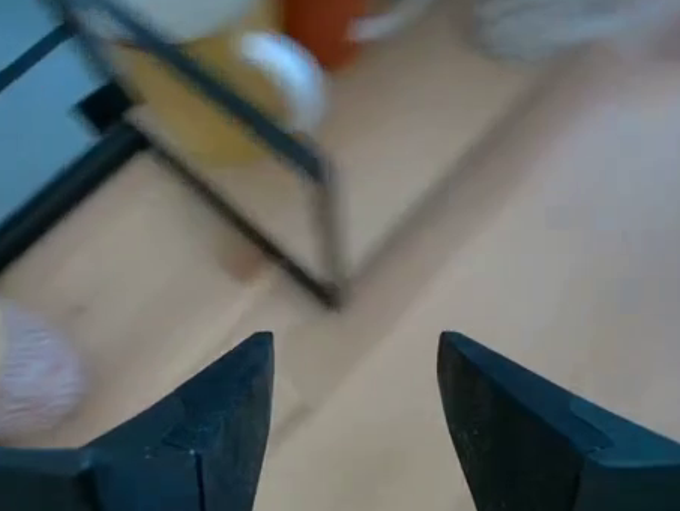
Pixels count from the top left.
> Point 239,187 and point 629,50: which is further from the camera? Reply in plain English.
Point 629,50 is the farther one.
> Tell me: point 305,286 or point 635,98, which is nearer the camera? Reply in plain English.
point 305,286
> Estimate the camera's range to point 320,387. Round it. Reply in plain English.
31 centimetres.
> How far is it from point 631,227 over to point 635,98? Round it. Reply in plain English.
About 11 centimetres, straight-line.
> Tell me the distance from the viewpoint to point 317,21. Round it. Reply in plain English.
Point 317,21 sits about 30 centimetres away.
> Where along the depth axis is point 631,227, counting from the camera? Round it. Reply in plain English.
35 centimetres or so.
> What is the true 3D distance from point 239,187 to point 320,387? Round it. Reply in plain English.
14 centimetres or so.
